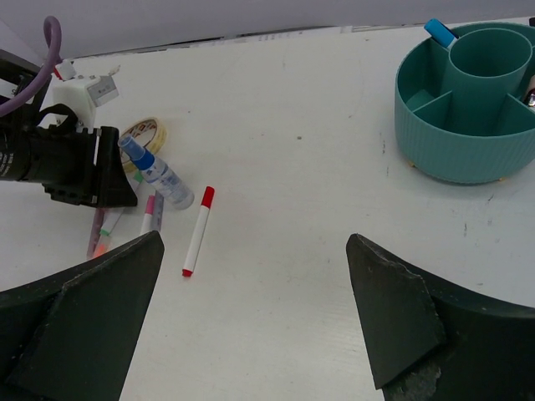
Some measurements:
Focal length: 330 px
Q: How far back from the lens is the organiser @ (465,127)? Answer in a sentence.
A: The organiser @ (465,127) sits about 32.0 centimeters away.
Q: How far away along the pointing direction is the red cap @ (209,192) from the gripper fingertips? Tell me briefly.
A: Around 21.0 centimeters to go.
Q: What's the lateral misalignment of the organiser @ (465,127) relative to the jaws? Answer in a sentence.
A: It's 20.0 centimeters to the right.
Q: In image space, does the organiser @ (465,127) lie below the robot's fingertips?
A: No.
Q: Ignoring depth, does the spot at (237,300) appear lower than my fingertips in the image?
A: Yes.
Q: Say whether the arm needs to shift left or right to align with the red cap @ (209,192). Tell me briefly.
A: From what I can see, left.
